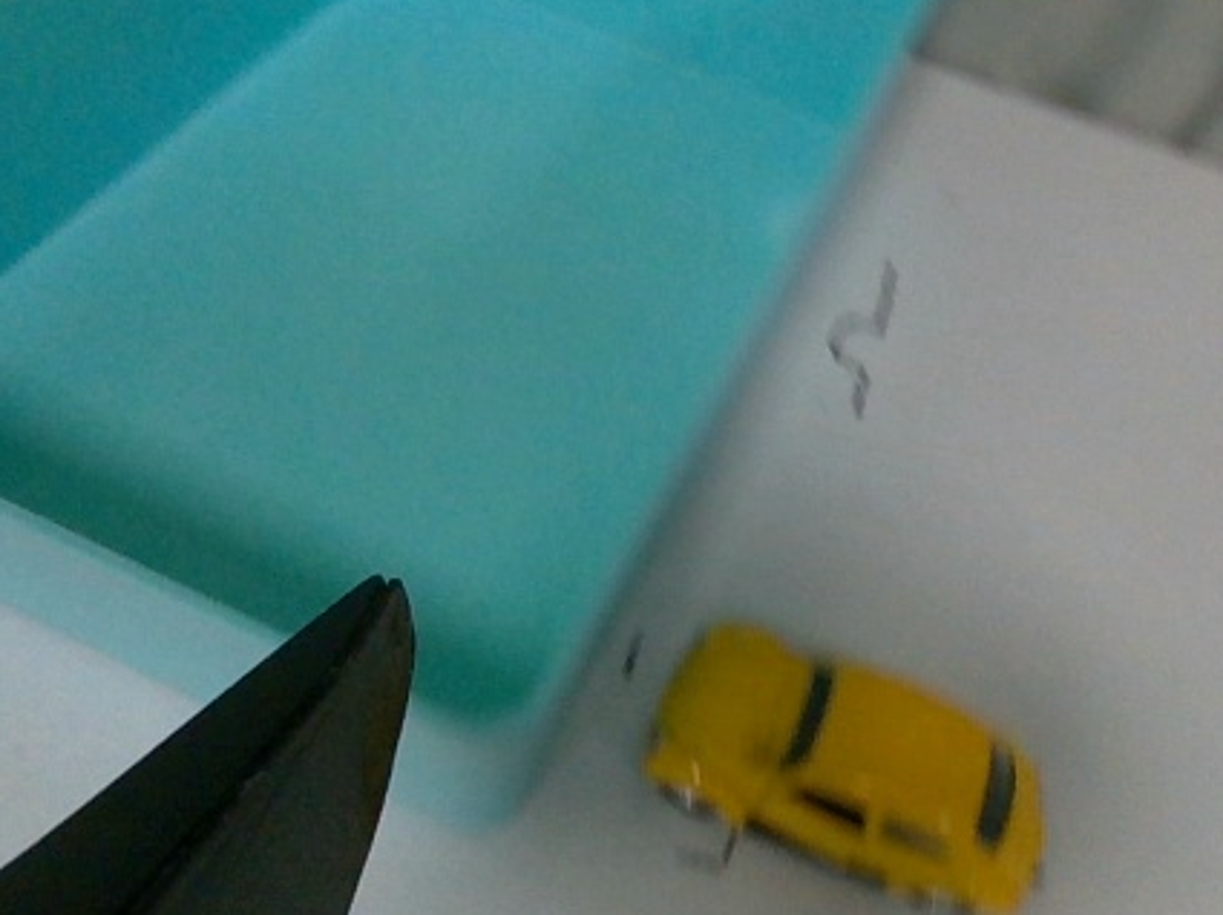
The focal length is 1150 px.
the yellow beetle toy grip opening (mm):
47
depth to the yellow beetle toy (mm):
275
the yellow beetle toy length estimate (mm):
102
